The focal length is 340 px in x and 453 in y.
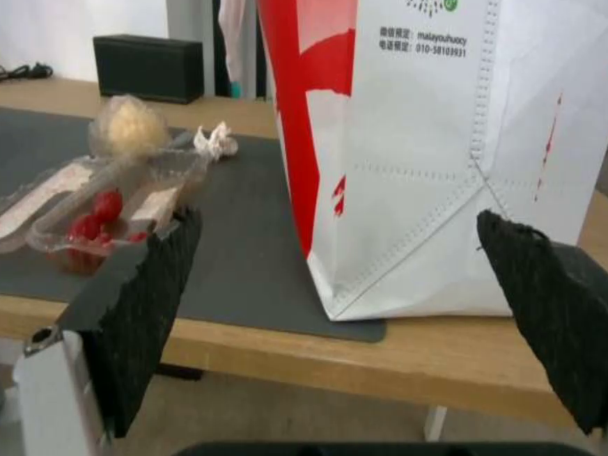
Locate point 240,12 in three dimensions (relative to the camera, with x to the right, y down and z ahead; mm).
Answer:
(-181, -466, 986)

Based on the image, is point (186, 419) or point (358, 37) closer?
point (358, 37)

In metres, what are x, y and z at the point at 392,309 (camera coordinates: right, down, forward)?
(0.070, 0.048, 0.267)

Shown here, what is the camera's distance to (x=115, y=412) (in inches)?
3.10

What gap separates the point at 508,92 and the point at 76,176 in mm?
438

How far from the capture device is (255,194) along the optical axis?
44.5 cm

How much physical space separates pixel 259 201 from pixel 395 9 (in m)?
0.259

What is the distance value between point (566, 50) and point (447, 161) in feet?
0.299

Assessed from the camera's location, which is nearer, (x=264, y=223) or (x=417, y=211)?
(x=417, y=211)

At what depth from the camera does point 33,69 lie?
0.887 meters

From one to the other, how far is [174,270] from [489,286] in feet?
0.809

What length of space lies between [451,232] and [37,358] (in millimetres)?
242

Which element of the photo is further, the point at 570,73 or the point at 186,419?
the point at 186,419

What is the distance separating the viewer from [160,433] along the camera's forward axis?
3.619 feet

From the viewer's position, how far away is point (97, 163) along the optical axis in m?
0.443

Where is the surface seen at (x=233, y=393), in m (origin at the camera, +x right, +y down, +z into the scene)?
(-0.244, 0.436, 1.219)

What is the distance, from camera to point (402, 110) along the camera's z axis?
0.227 m

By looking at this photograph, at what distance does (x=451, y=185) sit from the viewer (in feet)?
0.782

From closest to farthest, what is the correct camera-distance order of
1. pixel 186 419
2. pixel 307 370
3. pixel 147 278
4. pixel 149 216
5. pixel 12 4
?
1. pixel 147 278
2. pixel 307 370
3. pixel 149 216
4. pixel 12 4
5. pixel 186 419

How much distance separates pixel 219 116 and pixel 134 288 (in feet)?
2.205

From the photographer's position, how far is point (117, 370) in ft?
0.253

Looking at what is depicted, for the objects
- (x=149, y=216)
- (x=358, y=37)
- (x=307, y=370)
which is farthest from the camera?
(x=149, y=216)

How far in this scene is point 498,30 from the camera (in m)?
0.213
